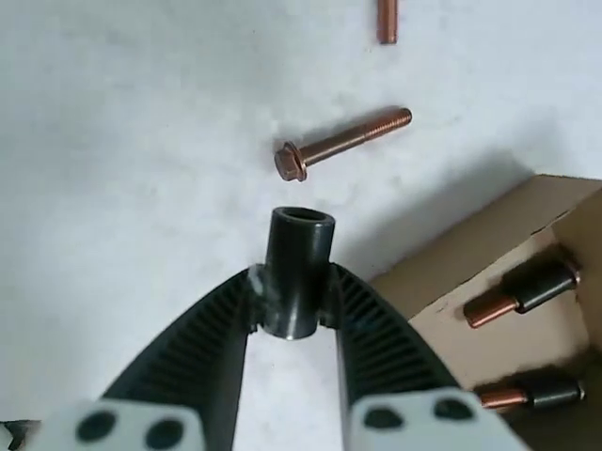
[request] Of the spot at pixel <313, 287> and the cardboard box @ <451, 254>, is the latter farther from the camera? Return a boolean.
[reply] True
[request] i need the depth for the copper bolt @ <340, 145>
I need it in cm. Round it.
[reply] 24 centimeters, roughly.
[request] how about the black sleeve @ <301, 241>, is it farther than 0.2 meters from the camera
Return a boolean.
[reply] False
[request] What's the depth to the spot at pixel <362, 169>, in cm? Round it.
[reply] Looks like 25 centimeters.
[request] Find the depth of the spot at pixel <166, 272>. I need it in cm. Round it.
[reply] Depth: 23 centimeters.
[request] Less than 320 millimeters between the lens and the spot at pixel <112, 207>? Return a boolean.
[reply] True
